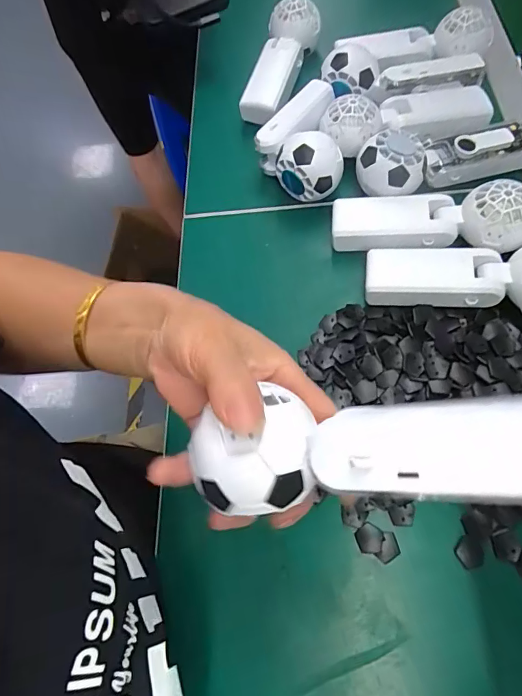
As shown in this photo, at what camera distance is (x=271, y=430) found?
0.617ft

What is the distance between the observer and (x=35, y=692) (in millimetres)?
165

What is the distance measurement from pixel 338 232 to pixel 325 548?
251 mm

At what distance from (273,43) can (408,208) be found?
0.900ft

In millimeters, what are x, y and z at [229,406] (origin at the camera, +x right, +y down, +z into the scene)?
(-13, 24, 182)

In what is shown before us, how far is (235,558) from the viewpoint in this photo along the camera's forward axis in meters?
0.303

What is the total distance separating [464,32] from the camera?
1.348 ft

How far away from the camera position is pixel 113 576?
19.4 cm

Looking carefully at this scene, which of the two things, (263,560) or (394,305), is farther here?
(394,305)

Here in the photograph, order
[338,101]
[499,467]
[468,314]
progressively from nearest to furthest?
[499,467] < [468,314] < [338,101]

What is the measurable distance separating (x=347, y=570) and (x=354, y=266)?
0.243 meters

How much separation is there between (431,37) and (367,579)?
53.9cm

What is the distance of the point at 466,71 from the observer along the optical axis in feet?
1.290

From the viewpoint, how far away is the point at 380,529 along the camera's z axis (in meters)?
0.301

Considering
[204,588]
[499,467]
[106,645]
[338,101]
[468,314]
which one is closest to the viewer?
[499,467]

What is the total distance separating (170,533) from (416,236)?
11.87 inches

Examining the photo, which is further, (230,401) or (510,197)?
(510,197)

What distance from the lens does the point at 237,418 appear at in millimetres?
180

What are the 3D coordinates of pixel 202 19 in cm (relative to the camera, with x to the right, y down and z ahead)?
(-6.5, -37.2, 44.3)

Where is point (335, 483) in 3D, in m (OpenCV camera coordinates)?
(0.031, 0.054, 0.172)

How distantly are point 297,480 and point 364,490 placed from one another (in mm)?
35

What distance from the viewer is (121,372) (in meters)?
0.281

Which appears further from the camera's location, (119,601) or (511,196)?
(511,196)
